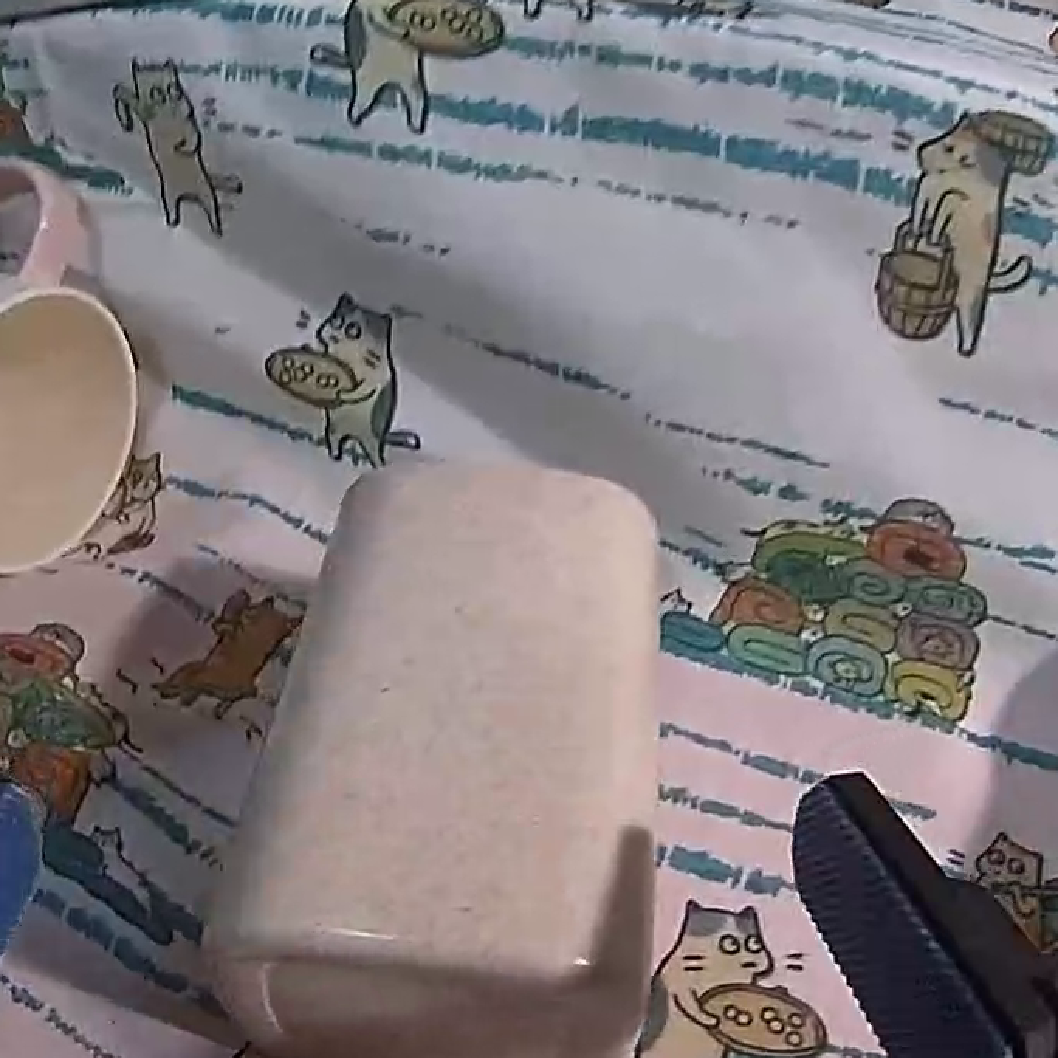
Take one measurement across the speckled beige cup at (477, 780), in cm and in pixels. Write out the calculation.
True size: about 6.0 cm
Edge pixels: (259, 770), (658, 789)
Size in pixels = sqrt((658 - 259)^2 + (789 - 770)^2) = 399 px
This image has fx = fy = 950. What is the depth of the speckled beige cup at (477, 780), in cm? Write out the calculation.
Depth = focal length * true size / size in pixels = 950 * 6.0 / 399 = 14.3 cm
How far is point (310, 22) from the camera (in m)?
0.206
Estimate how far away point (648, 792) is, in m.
0.137
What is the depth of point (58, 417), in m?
0.289
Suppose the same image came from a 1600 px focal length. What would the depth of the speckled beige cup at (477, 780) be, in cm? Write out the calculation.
Depth = focal length * true size / size in pixels = 1600 * 6.0 / 399 = 24.1 cm
